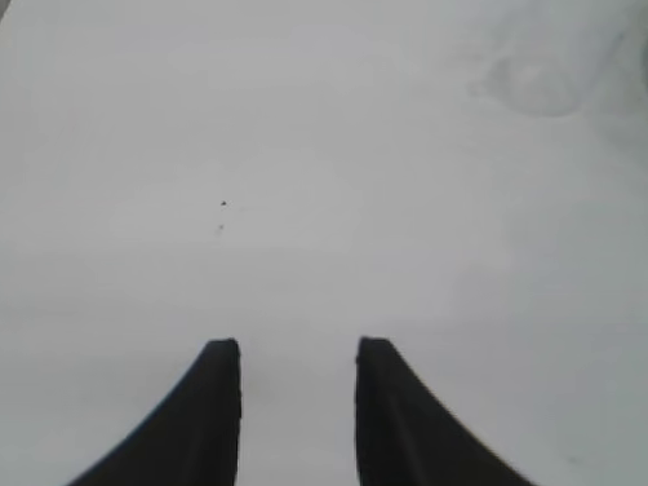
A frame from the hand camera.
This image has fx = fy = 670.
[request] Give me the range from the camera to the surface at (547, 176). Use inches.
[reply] The distance from the camera to the surface at (547, 176) is 18.5 inches.
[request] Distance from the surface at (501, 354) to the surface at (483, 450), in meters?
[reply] The Euclidean distance from the surface at (483, 450) to the surface at (501, 354) measures 0.322 meters.
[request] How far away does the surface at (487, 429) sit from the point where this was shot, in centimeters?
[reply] The distance from the camera to the surface at (487, 429) is 36.9 centimeters.
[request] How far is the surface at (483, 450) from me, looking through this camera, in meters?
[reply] The range from the camera to the surface at (483, 450) is 0.085 meters.
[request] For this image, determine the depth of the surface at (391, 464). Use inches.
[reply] The depth of the surface at (391, 464) is 3.6 inches.
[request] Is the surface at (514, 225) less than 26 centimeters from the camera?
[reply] No.
